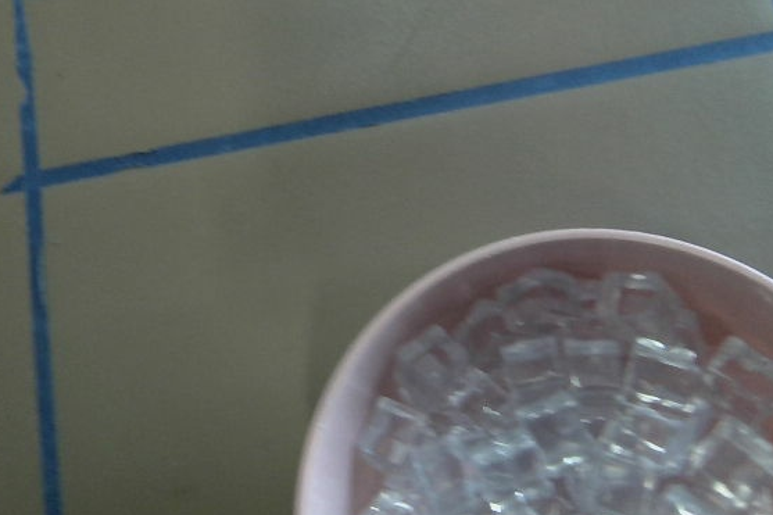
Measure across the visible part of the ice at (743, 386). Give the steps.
Actual span ≈ 2.4 cm
Opposite edges: (729, 411), (762, 355)
Span in pixels = √((762 − 729)² + (411 − 355)²) = 65 px
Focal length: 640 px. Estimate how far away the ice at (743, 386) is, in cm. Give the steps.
Distance from the camera = focal length × actual span / span in pixels = 640 × 2.4 / 65 = 23.6 cm
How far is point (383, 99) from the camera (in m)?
0.337
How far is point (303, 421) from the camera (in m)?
0.318
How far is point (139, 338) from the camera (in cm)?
33.7
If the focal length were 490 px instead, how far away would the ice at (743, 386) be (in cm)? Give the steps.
Distance from the camera = focal length × actual span / span in pixels = 490 × 2.4 / 65 = 18.1 cm
